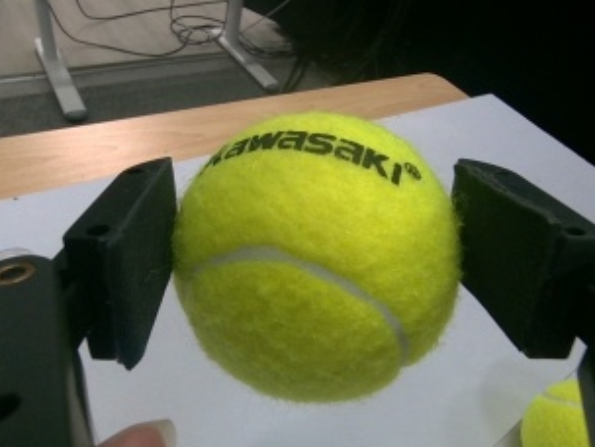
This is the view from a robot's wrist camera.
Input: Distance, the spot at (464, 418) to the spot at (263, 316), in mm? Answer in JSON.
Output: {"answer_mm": 245}
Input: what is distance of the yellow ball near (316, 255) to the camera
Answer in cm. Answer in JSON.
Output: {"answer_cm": 6.6}
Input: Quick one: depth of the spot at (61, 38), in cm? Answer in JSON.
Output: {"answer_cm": 177.7}
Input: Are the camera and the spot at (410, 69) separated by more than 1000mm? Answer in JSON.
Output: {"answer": true}
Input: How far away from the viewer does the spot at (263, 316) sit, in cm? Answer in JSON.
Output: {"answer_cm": 6.9}
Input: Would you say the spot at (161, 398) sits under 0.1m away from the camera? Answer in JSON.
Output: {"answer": false}
